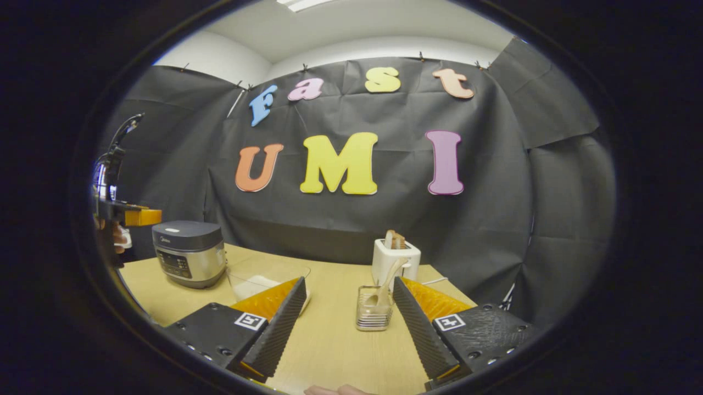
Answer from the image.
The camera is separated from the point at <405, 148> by 67.0 centimeters.
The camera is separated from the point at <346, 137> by 74.8 centimeters.
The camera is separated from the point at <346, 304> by 44.8 centimeters.
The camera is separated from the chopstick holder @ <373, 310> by 31.3 centimeters.
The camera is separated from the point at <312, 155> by 79.2 centimeters.
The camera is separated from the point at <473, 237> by 62.2 centimeters.
